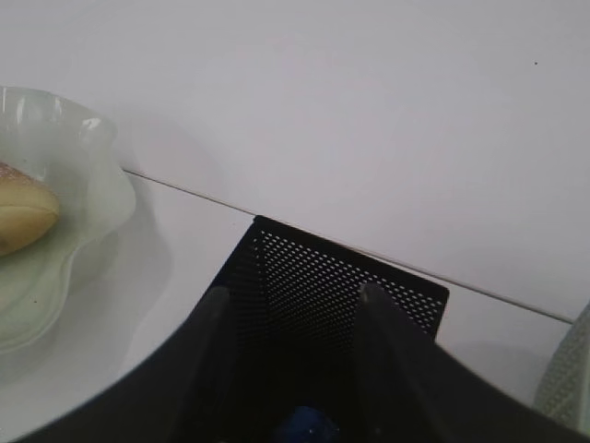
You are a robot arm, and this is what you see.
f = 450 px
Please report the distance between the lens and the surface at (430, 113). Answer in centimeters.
~37.4cm.
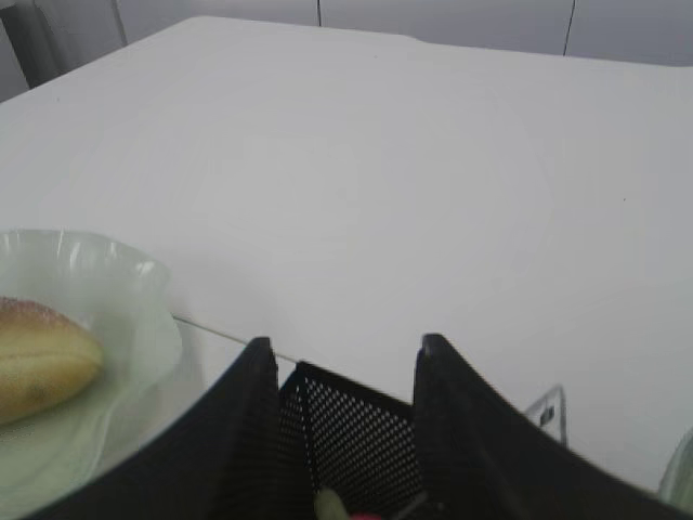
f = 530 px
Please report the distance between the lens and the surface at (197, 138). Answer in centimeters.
~59.6cm.
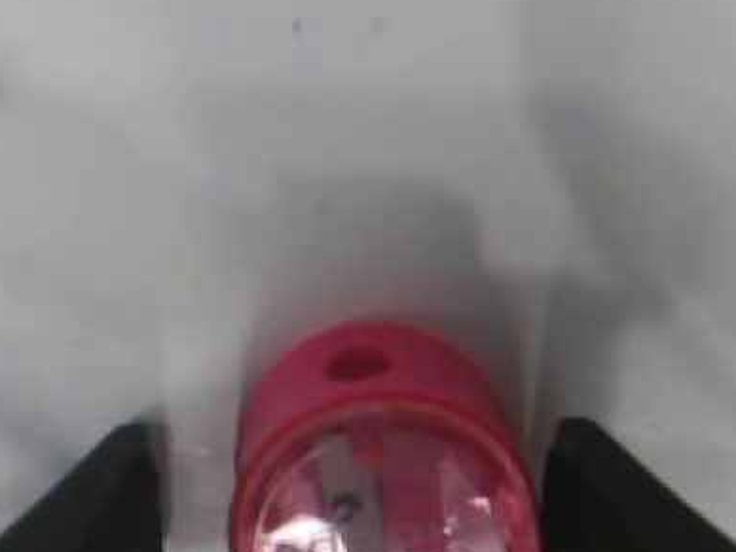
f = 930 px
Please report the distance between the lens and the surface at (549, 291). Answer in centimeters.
~11.5cm.
